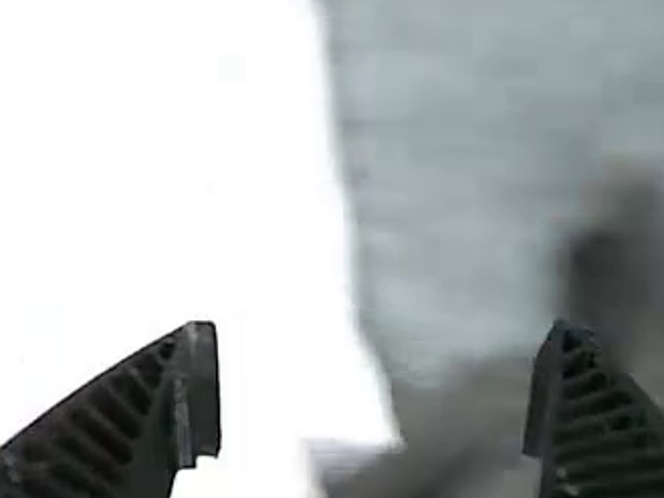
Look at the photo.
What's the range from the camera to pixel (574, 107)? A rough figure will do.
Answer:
9 inches
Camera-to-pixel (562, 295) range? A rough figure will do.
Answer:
10 inches
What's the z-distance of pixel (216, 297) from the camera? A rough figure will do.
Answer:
9 inches
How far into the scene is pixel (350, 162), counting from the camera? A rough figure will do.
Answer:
9 inches
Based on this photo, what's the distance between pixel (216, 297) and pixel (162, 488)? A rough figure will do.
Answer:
5 inches
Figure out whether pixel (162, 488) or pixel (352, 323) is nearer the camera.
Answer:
pixel (162, 488)
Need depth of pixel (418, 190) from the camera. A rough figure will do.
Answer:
9 inches
